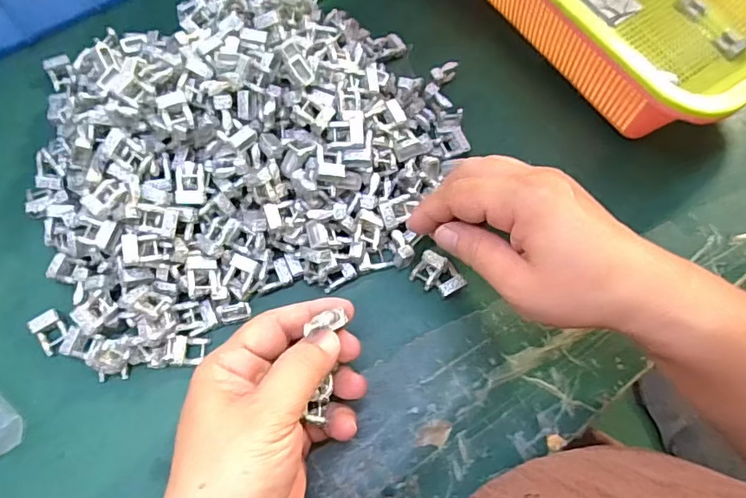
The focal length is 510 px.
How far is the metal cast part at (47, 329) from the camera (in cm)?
29.7
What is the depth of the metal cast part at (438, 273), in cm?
31.4
